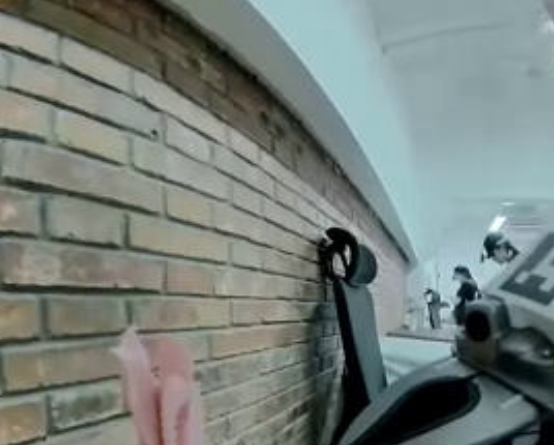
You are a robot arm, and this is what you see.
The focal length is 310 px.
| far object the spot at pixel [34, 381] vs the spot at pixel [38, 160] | spot at pixel [38, 160] |
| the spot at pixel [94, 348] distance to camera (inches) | 12.3 |
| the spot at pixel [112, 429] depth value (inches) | 12.1 |
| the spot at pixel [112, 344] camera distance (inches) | 13.4 |
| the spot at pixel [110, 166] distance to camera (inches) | 15.6 |
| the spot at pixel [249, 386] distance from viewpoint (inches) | 24.4 |
